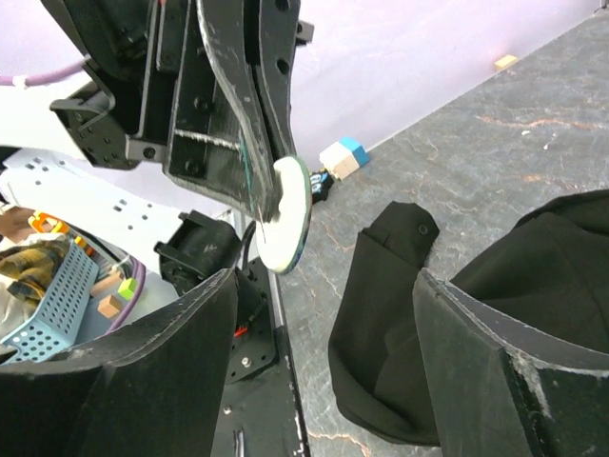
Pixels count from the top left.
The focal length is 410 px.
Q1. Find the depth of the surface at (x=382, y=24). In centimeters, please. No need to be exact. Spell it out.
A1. Sixty-seven centimetres

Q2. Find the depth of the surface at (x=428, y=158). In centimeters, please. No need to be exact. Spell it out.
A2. Fifty-nine centimetres

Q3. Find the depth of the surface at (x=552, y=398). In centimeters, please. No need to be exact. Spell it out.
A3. Five centimetres

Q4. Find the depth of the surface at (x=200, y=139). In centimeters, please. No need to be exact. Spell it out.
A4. Nineteen centimetres

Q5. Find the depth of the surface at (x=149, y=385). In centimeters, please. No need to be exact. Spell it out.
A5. Eight centimetres

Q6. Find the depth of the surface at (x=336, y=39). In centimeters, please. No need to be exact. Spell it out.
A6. Sixty-seven centimetres

